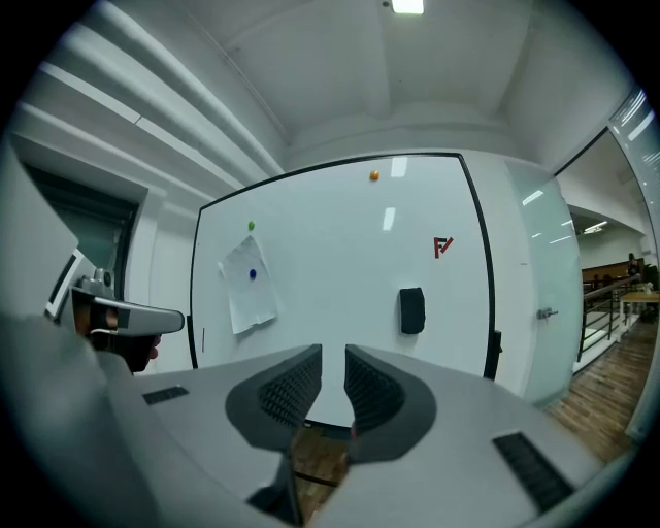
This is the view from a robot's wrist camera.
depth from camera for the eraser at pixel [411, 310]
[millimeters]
Approximately 347 mm.
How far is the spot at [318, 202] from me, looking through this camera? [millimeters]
Roughly 484 mm.
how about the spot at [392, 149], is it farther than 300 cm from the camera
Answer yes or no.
No.
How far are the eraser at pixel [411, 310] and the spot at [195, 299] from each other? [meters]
0.901 m
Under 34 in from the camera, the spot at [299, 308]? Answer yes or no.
Yes.
